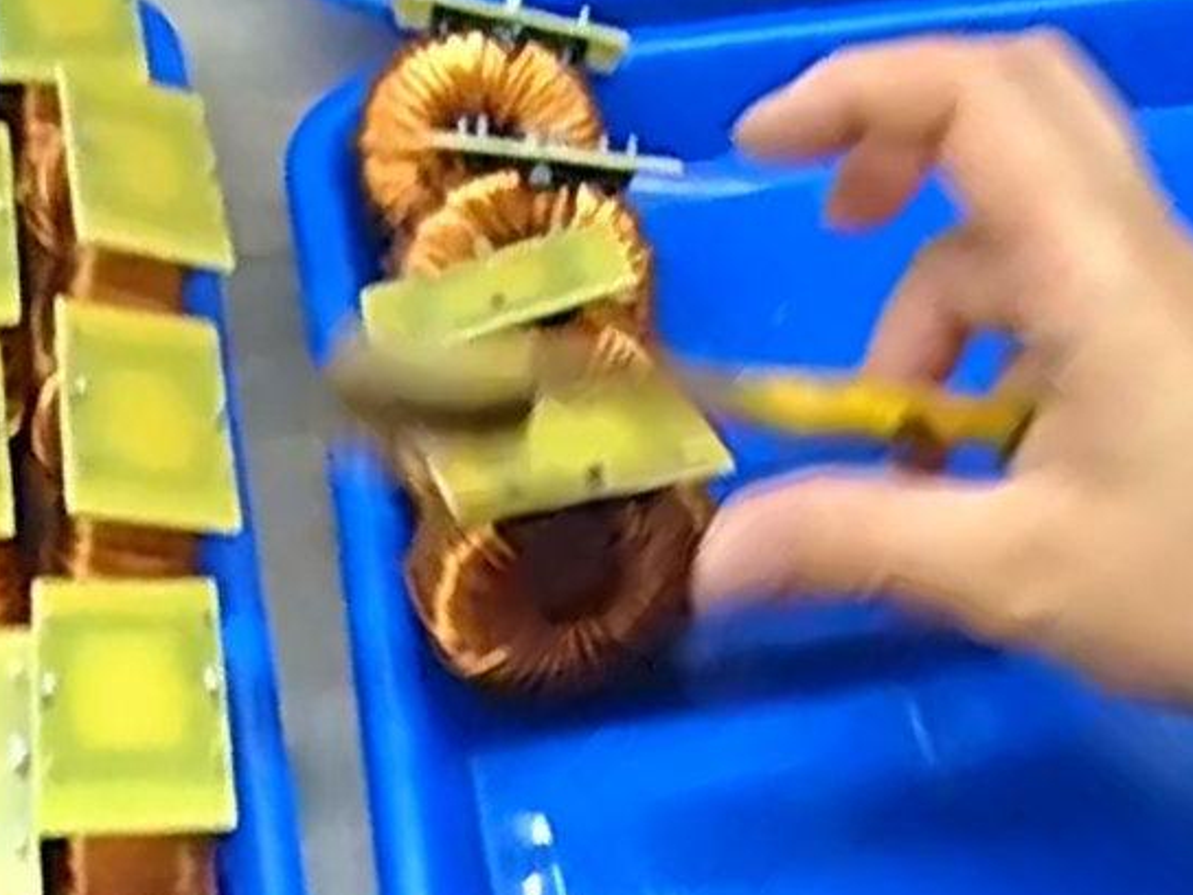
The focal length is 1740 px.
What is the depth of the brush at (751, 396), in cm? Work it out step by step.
Edges: (325, 373), (1034, 406)
True span parallel to the image plane ≈ 11.2 cm
Span in the image = √((1034 − 325)² + (406 − 373)²) = 710 px
Depth = focal length × true span / span in the image = 1740 × 11.2 / 710 = 27.4 cm
